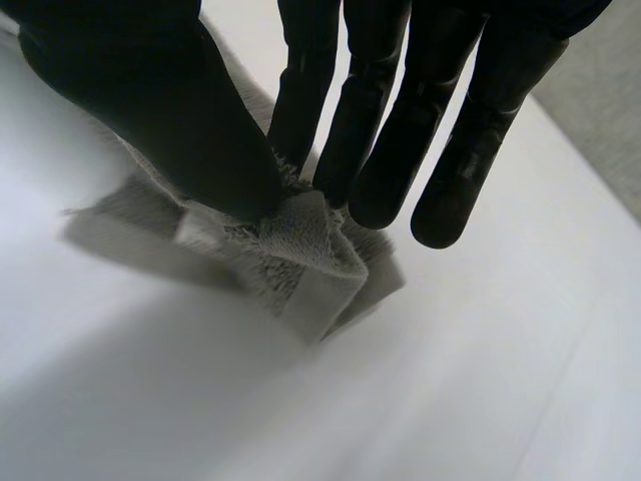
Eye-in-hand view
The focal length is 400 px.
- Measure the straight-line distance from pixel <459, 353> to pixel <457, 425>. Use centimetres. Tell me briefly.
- Close to 5.1 cm.
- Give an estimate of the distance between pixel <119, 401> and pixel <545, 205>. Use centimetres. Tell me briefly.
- Around 44.7 cm.
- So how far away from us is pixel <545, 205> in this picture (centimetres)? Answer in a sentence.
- Its depth is about 44.0 cm.
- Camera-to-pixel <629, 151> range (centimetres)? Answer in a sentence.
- Pixel <629, 151> sits about 51.7 cm away.
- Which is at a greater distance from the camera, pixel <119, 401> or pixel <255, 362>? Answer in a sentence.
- Pixel <255, 362> is the more distant one.
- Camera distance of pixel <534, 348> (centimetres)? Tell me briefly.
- Approximately 33.5 cm.
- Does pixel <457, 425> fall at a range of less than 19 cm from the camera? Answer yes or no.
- no
